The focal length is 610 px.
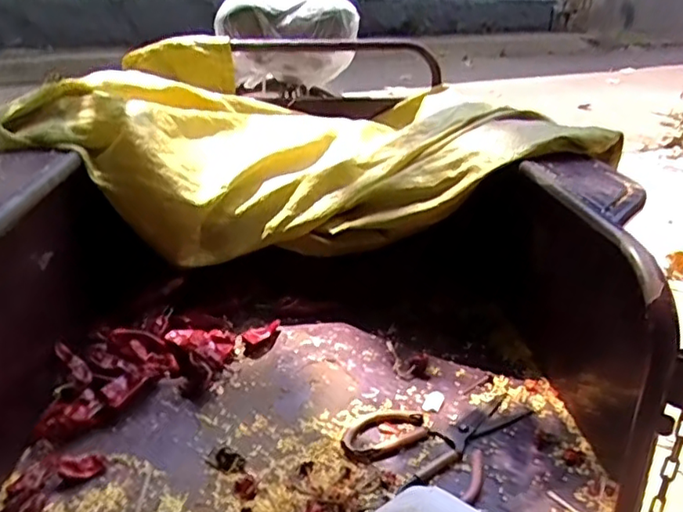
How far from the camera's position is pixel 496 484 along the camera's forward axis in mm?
530

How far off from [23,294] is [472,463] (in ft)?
1.533

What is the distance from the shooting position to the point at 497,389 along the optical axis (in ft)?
2.132

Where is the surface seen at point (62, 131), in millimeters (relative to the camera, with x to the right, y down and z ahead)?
(-326, -146, 732)

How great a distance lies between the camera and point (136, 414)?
2.064 ft

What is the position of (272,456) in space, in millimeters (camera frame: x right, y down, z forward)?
(-63, 186, 572)

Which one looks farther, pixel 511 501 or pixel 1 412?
pixel 1 412

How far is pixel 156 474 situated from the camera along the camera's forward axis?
55.7 centimetres

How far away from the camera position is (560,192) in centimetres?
56.6

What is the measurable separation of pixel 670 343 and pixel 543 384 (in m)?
0.235

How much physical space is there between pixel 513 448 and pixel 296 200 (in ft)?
1.332

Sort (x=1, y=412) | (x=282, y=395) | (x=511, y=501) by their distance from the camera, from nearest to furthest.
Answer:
1. (x=511, y=501)
2. (x=1, y=412)
3. (x=282, y=395)

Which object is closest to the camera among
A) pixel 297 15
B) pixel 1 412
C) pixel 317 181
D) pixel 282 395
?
pixel 1 412

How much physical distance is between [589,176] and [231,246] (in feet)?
1.426

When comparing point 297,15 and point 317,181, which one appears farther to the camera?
point 297,15

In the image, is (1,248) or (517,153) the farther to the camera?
(517,153)

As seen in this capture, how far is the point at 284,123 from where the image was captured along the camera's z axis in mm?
950

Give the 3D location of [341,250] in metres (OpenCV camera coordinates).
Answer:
(0.000, -0.007, 0.808)

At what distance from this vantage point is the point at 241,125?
917 millimetres

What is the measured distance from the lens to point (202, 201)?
0.764 metres

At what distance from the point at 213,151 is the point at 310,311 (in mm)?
251

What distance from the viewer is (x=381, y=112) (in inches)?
40.55

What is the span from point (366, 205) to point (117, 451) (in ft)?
1.296
